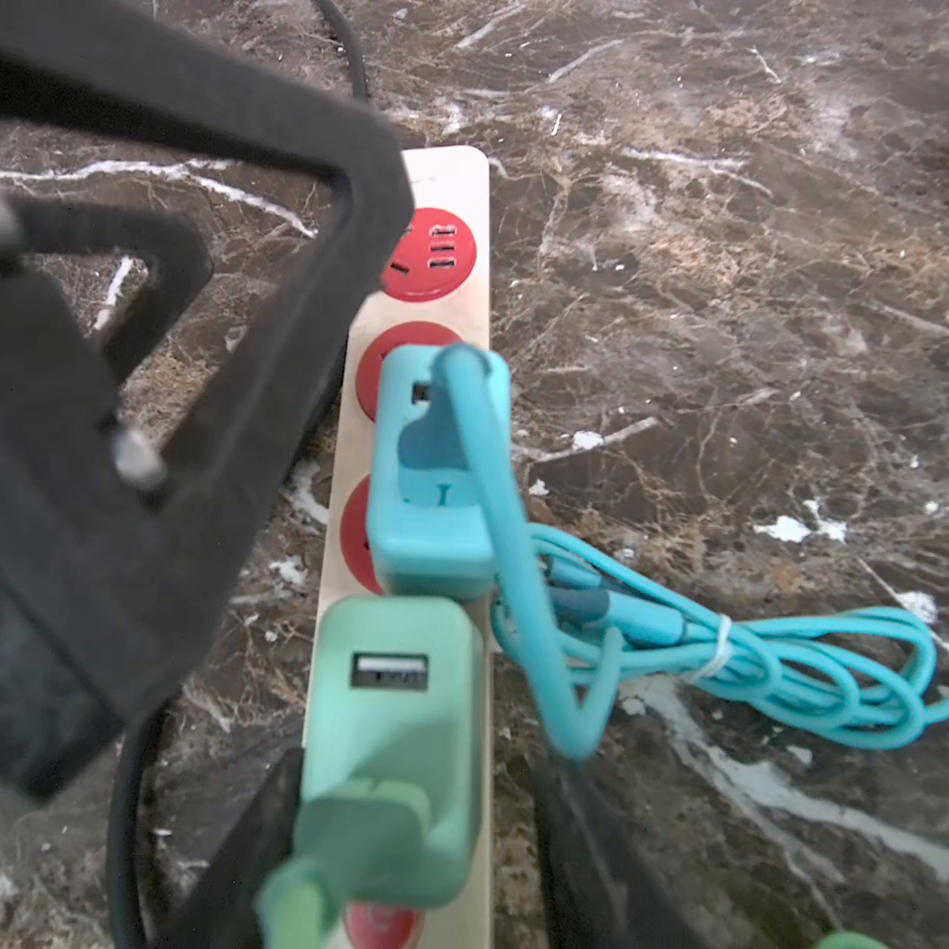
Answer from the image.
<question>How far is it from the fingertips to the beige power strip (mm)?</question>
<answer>180 millimeters</answer>
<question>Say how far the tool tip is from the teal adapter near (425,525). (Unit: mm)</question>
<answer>42 millimeters</answer>
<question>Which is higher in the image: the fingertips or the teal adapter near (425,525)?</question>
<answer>the teal adapter near (425,525)</answer>
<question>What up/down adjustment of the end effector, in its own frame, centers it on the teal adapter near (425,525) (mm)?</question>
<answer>up 40 millimeters</answer>
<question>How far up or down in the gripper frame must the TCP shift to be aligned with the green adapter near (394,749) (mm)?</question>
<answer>up 19 millimeters</answer>
